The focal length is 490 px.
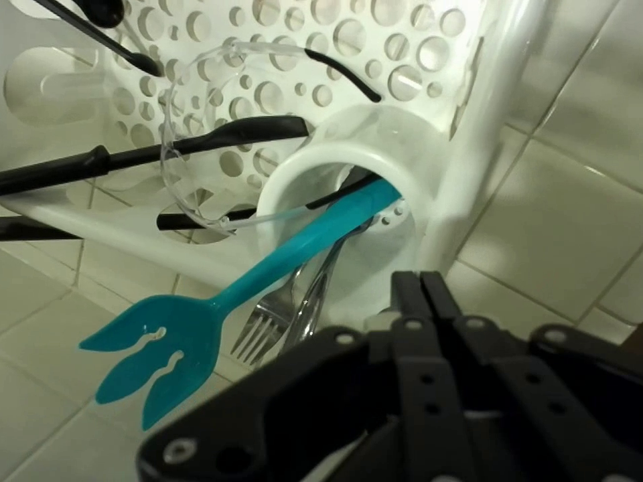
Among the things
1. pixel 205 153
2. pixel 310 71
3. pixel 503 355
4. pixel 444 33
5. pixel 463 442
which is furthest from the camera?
pixel 205 153

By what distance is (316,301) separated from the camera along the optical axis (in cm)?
33.2

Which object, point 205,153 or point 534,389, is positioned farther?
point 205,153

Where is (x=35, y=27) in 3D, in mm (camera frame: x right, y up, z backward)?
(-205, 153, -358)

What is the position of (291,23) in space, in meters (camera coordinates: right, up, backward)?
(-0.022, 0.162, -0.367)

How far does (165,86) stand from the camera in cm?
41.6

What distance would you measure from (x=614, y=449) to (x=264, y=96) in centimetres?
36.5

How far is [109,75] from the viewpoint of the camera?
42.7 cm

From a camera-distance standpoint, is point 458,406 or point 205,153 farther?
point 205,153

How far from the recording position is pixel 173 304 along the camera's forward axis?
0.931ft

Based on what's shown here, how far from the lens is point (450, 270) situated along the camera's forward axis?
0.407 meters

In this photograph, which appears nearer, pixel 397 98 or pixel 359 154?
pixel 359 154

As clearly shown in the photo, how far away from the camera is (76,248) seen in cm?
53.6

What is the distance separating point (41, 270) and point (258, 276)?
14.57 inches

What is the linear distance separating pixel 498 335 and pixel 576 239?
0.285 metres

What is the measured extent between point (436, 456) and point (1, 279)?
1.899ft

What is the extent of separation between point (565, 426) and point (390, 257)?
11.51 inches

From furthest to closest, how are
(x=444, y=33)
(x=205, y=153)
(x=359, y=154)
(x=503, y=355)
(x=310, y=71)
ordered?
(x=205, y=153) > (x=310, y=71) > (x=444, y=33) > (x=359, y=154) > (x=503, y=355)

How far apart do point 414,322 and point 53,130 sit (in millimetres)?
381

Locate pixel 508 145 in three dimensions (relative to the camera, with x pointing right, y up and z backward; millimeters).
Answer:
(136, 69, -355)

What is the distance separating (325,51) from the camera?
36.8 centimetres

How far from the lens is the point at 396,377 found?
9.9cm

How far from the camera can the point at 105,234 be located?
0.361 metres
